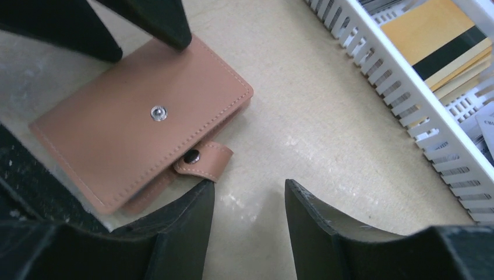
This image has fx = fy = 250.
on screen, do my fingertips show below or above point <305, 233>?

Above

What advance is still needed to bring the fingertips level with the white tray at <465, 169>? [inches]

0.5 inches

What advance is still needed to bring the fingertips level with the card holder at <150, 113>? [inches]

0.9 inches

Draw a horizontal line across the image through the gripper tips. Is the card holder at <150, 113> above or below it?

Above

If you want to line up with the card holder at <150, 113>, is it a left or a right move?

Left

